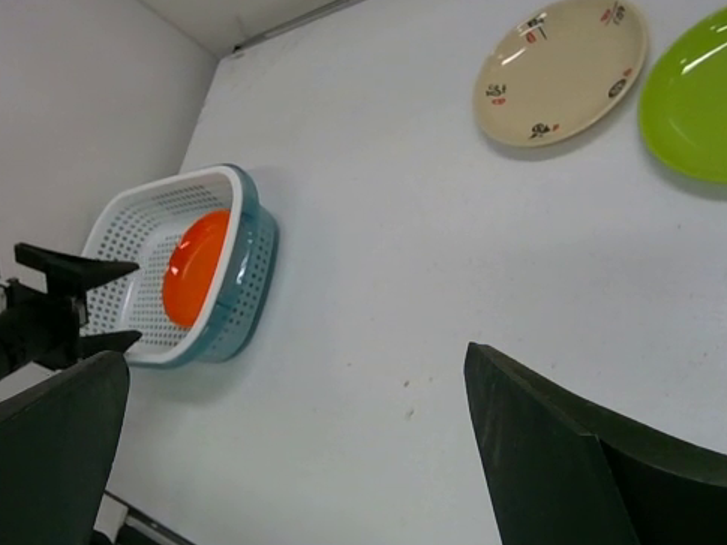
What's the straight-line gap from fingertip to the lime green plate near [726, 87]? I need it in mm. A rough figure will do. Digits only. 422
